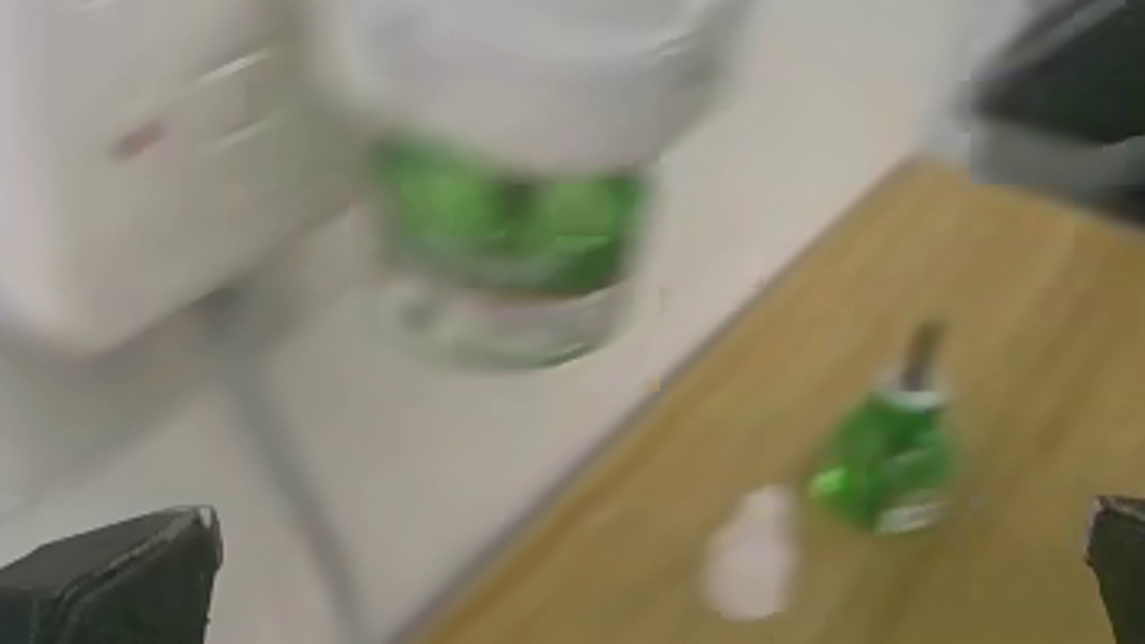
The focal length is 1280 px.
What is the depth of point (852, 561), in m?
0.423
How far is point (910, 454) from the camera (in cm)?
42.4
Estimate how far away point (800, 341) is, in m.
0.532
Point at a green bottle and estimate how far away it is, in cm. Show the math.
Position in the image: (884, 477)
Opposite edges: (862, 405), (956, 455)
Apparent size = sqrt((956 - 862)**2 + (455 - 405)**2) = 106 px
Real size ~ 3.7 cm
Distance from the camera = focal length * real size / apparent size = 1280 * 3.7 / 106 = 44.7 cm
